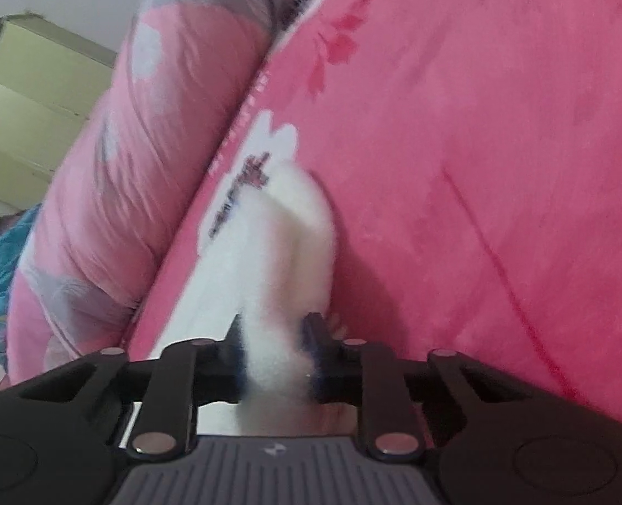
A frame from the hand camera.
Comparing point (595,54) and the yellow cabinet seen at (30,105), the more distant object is the yellow cabinet seen at (30,105).
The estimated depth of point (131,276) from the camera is 663 millimeters.
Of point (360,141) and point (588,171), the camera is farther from point (360,141).
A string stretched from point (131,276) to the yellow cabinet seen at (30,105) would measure 1789 millimeters.
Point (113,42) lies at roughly 2008 millimeters from the camera.
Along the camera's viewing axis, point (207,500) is 46 millimeters out.
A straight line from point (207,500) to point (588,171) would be 133 millimeters long.
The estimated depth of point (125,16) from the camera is 1942 millimeters.
